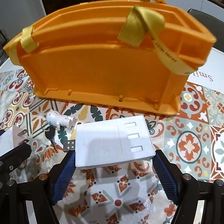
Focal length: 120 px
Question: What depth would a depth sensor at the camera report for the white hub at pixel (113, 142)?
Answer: 11.5 cm

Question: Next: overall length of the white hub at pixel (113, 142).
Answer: 7.3 cm

